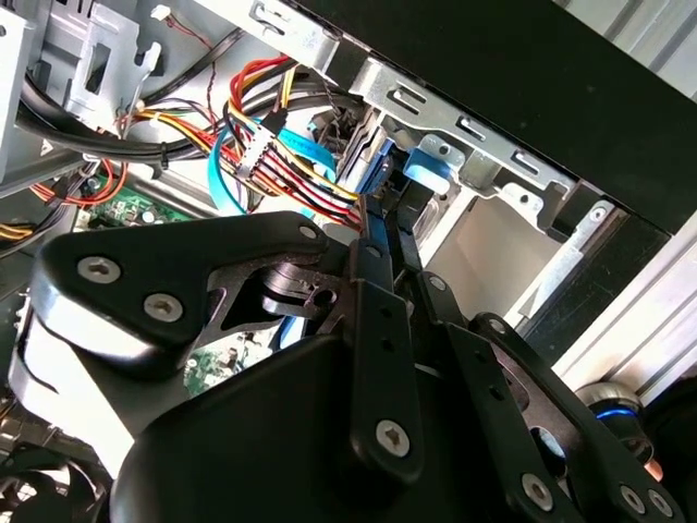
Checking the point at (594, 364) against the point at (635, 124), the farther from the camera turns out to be the point at (594, 364).
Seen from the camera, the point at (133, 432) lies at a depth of 0.063 m.
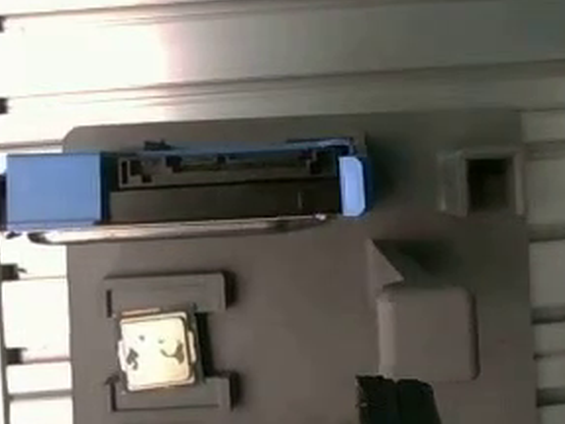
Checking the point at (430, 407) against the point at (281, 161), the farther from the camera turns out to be the point at (281, 161).
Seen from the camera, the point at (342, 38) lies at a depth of 0.369 m.
